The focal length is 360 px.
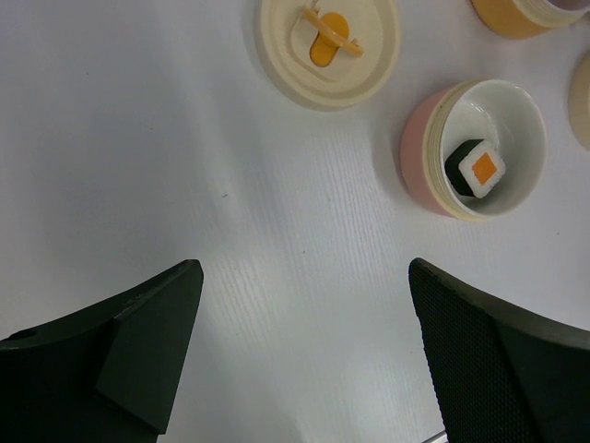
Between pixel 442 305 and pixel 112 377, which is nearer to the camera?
pixel 112 377

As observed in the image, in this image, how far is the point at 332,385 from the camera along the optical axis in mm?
326

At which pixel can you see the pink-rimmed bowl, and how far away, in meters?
(417, 161), 0.290 meters

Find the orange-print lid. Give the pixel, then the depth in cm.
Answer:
[295, 65], 27.0 cm

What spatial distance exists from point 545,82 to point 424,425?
0.369 meters

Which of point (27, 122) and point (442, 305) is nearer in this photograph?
point (442, 305)

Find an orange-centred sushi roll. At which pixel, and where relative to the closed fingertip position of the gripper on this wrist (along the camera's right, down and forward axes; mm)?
[480, 169], offset (153, -64, 155)

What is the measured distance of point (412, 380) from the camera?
0.353 m

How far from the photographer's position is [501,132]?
32.3cm

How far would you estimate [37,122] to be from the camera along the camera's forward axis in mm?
237

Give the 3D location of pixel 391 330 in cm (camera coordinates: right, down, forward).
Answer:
(8.6, 10.2, 33.8)

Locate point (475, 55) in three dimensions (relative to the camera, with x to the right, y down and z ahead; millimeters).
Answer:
(163, -154, 331)

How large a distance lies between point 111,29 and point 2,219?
14.7 centimetres

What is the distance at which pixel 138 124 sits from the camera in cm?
25.5

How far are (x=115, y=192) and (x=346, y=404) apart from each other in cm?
27.0

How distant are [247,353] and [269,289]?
2.24 inches

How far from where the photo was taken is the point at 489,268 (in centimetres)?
36.5

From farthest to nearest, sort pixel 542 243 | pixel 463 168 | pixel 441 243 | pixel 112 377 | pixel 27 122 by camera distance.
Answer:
pixel 542 243, pixel 441 243, pixel 463 168, pixel 27 122, pixel 112 377

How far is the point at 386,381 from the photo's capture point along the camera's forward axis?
34.3 centimetres

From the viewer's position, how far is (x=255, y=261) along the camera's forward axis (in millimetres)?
291
